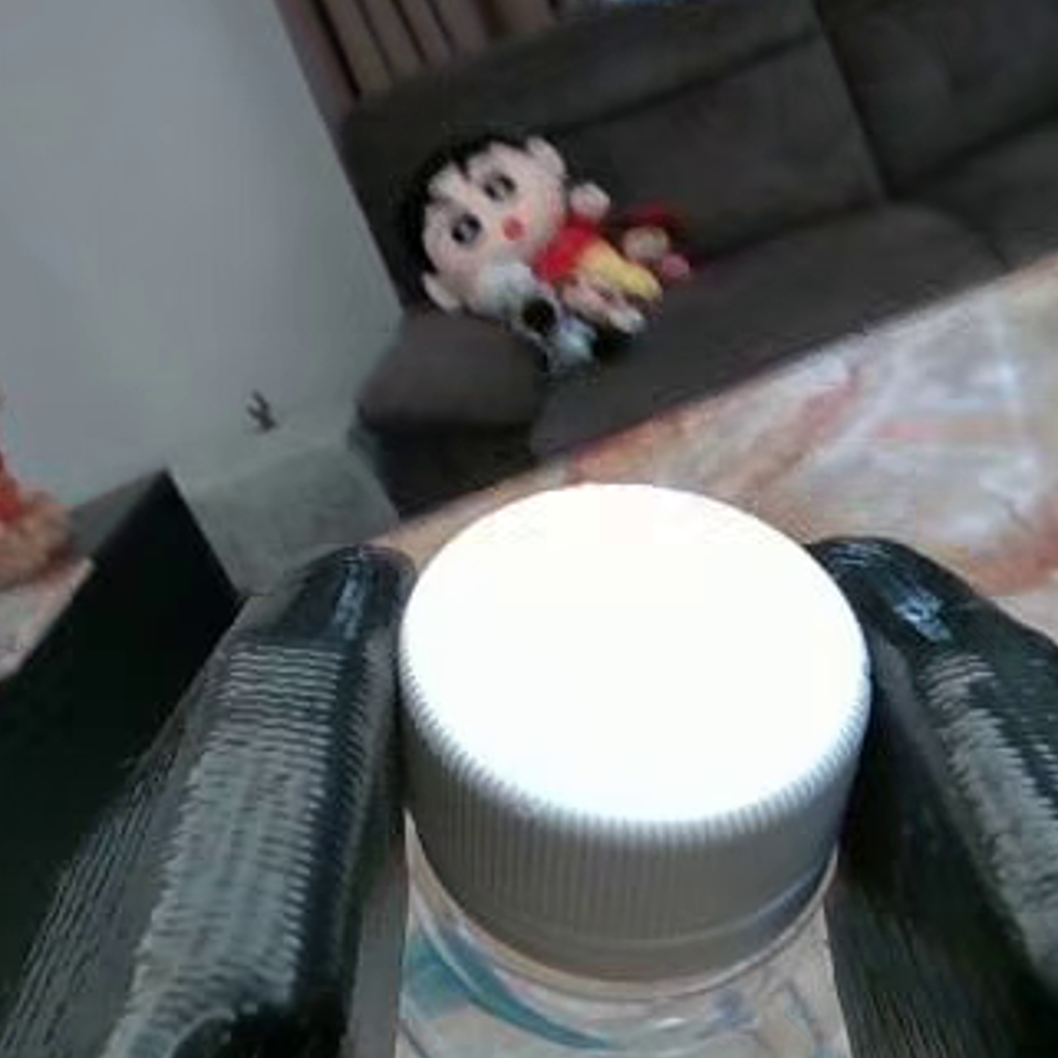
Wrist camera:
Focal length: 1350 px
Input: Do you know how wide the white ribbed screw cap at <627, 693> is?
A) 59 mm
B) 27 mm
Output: B) 27 mm
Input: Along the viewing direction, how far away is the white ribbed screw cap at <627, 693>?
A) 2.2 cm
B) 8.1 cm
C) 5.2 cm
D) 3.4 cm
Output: B) 8.1 cm
